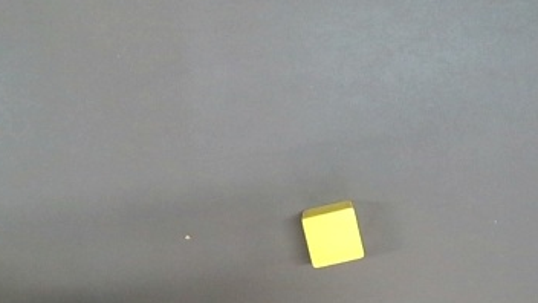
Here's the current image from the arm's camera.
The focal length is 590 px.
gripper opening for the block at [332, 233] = 2 in
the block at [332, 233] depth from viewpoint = 22 in
